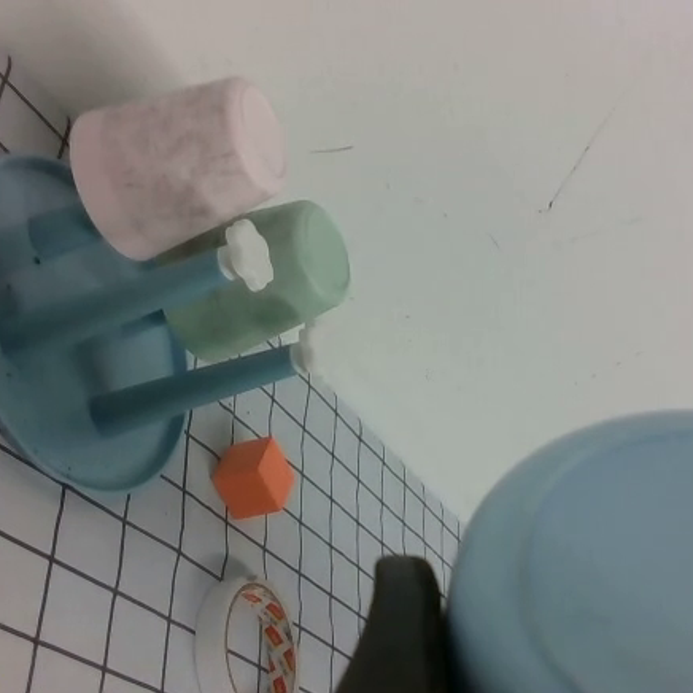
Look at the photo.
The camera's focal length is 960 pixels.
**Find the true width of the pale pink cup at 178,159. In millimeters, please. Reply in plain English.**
The width across the pale pink cup at 178,159 works out to 67 millimeters.

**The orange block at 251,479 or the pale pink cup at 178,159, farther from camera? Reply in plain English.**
When the orange block at 251,479 and the pale pink cup at 178,159 are compared by camera distance, the farther is the orange block.

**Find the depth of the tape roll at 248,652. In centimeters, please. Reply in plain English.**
The tape roll at 248,652 lies at roughly 61.2 centimeters from the camera.

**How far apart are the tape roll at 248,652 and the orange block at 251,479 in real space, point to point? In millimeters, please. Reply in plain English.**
Taking depth into account, the tape roll at 248,652 and the orange block at 251,479 are 109 millimeters apart.

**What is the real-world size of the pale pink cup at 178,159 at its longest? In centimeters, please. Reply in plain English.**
The overall length of the pale pink cup at 178,159 works out to 10.4 centimeters.

